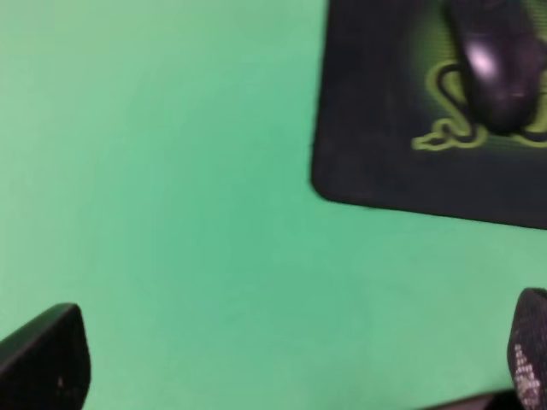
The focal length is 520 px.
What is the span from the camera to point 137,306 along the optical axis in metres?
0.336

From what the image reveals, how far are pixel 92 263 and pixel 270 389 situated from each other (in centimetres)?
14.1

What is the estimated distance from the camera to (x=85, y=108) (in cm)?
37.4

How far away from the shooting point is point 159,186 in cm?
35.9

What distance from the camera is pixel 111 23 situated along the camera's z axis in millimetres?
393

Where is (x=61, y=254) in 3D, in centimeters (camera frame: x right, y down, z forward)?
(-14.3, 3.1, 34.5)

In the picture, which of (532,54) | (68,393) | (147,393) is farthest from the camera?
(532,54)

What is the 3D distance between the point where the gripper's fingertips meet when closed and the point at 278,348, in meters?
0.214

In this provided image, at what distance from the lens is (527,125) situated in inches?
14.47

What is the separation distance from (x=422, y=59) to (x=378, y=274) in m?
0.165

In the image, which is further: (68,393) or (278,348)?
(278,348)

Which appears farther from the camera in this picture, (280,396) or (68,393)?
(280,396)

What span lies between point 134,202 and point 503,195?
252mm

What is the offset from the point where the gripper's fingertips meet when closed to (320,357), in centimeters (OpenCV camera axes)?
(2.3, 6.4, 20.4)

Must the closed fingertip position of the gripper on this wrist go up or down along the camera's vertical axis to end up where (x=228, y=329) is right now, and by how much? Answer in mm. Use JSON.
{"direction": "down", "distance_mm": 48}

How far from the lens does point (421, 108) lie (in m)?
0.374

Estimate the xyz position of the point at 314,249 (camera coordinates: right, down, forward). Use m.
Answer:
(0.025, 0.028, 0.348)

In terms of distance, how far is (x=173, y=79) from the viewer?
0.381 metres

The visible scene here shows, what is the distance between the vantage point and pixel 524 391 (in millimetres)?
121

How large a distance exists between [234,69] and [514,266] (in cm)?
23.9

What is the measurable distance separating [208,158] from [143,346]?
5.21 inches

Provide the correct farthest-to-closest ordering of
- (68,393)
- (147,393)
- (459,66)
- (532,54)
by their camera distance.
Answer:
(459,66)
(532,54)
(147,393)
(68,393)

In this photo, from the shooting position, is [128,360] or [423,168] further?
[423,168]

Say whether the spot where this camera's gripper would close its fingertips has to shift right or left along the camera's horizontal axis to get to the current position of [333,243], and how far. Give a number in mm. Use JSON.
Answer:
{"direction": "right", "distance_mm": 34}

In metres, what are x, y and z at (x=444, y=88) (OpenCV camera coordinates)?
(0.120, -0.087, 0.379)

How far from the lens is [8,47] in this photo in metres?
0.386

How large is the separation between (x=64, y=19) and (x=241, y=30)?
0.436 ft
